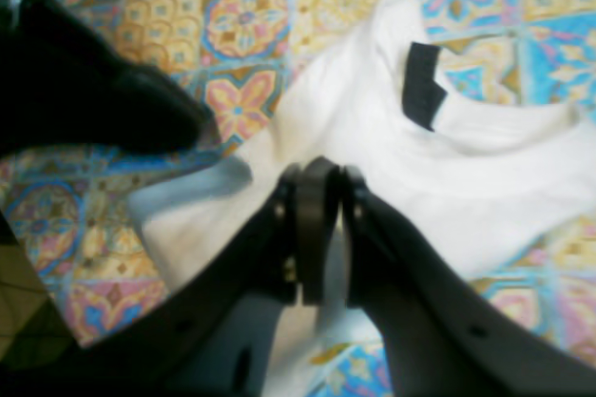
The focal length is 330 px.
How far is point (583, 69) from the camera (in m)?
0.23
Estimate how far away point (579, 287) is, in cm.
19.8
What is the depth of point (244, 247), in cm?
8.0
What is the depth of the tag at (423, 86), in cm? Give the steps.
Physical size ≈ 2.9 cm
Opposite edges: (404, 84), (444, 89)
Size in pixels = √((444 − 404)² + (89 − 84)²) = 40 px
Distance from the camera = focal length × physical size ÷ size in pixels = 330 × 2.9 ÷ 40 = 23.9 cm
